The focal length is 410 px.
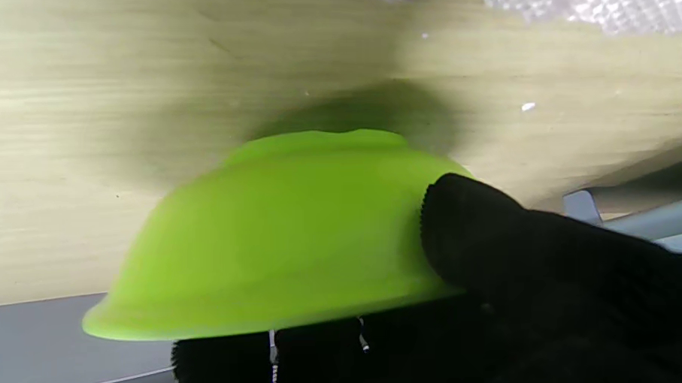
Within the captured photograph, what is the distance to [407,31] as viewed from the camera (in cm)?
11.2

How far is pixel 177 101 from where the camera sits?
0.133 m

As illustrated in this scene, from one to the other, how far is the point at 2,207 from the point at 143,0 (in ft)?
0.496

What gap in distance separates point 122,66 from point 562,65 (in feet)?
0.438

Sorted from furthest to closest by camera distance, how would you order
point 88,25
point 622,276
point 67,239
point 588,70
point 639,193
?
point 639,193 > point 67,239 > point 588,70 > point 88,25 > point 622,276

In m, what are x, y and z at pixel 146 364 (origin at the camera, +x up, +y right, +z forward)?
(-0.194, -0.215, 0.480)

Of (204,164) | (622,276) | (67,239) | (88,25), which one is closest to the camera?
(622,276)

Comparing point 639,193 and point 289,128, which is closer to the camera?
point 289,128

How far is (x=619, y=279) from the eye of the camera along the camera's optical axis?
5.5 cm

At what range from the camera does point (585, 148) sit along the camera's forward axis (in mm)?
211

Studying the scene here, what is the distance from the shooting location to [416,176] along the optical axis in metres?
0.111

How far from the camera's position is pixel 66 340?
453mm

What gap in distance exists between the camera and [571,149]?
0.212m

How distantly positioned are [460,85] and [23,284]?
37.5cm

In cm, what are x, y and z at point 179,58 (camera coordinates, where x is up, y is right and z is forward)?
(3.4, -4.1, 11.5)

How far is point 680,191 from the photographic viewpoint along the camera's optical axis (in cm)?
34.0

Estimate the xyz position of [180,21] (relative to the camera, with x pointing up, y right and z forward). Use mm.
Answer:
(39, -37, 102)

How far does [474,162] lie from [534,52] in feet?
0.299

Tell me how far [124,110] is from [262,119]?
0.134 feet

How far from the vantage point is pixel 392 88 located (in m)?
0.138

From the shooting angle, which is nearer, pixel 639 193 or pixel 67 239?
pixel 67 239

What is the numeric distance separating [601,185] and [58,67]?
0.325 m

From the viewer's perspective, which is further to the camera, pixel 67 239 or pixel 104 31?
pixel 67 239
